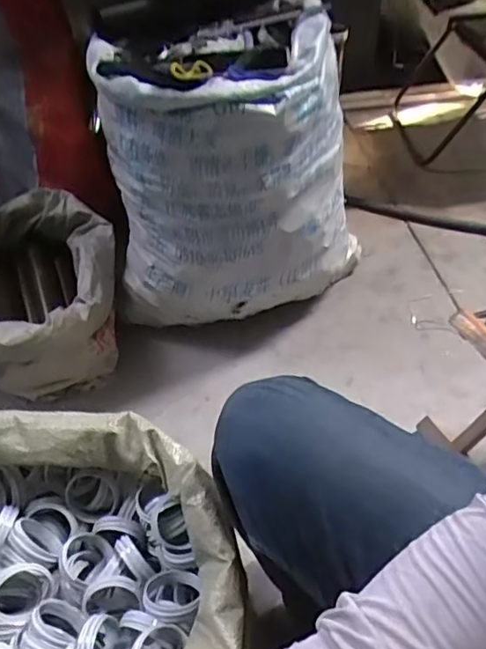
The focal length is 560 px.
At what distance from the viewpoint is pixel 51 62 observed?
109.2cm

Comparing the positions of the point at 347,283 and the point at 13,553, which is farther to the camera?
the point at 347,283

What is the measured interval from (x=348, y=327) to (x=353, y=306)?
0.05m

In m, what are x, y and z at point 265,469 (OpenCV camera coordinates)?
(0.018, 0.114, 0.433)

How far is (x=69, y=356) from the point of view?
101.1cm

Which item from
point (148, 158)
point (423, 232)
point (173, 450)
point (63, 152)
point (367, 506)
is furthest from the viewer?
point (423, 232)

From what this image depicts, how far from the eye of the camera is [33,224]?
1137 mm

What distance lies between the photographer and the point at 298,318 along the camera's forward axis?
115.6 centimetres

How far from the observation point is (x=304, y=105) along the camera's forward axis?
83.3 cm

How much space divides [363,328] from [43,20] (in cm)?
82.9

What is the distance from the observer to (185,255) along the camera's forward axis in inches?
37.91

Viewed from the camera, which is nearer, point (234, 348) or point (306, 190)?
point (306, 190)

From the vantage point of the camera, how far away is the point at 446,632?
0.30 metres

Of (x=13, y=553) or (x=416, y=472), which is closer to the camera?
(x=416, y=472)

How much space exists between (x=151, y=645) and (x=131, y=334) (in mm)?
713

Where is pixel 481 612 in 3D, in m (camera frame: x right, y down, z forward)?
(0.135, 0.163, 0.308)

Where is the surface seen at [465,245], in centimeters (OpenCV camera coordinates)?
(50.9, -18.0, 128.8)

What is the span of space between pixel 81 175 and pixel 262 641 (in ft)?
2.91

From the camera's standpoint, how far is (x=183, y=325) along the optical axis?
112.7 cm

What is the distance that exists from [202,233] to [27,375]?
410 millimetres

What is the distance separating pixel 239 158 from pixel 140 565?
57.5cm

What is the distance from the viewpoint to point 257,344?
1.14 meters

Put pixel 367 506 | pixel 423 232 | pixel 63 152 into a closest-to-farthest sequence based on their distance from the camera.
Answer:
pixel 367 506 → pixel 63 152 → pixel 423 232
